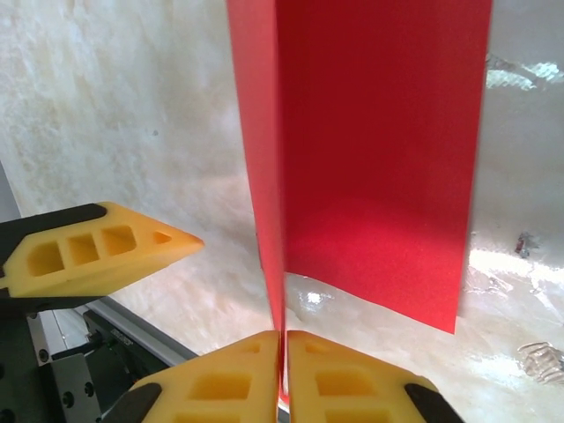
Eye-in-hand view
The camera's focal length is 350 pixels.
> From the tips of the fingers, how far forward along the approach axis is the red paper seen at x=361, y=90? Measure in m.
0.056 metres
> Does pointing the jaws straight at the red paper seen at x=361, y=90 require an upward or a downward shift in the gripper camera image?
up
> Is the red paper seen at x=361, y=90 positioned to the left or right of the gripper in this frame?
right
